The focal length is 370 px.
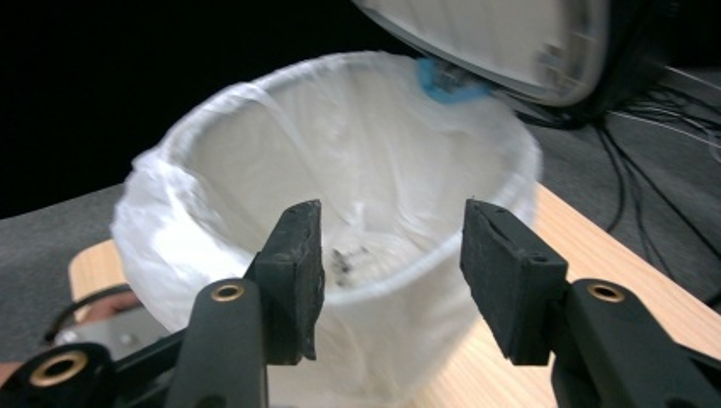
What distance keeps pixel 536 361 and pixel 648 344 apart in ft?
0.083

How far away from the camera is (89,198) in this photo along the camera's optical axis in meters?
1.332

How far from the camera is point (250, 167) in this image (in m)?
0.298

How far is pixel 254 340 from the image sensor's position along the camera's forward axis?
5.6 centimetres

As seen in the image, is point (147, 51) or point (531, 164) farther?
point (147, 51)

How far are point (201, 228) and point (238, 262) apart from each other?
0.098 ft

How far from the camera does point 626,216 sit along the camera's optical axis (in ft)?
4.246

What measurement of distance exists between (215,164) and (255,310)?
22.0 cm

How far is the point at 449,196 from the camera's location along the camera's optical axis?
307 mm

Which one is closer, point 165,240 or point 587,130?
point 165,240

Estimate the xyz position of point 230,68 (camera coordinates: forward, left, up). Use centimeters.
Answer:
(101.2, 35.6, 37.0)

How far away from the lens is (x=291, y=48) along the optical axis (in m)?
1.052

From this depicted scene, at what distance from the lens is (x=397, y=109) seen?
30.0 cm

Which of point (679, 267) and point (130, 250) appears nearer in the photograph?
point (130, 250)

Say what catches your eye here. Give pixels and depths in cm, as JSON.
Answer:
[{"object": "white bag", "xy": [257, 170], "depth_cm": 30.5}]

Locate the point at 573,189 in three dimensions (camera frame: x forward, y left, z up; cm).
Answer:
(137.3, -79.9, 5.2)

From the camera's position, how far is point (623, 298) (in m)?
0.065

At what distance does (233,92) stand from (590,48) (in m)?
0.210
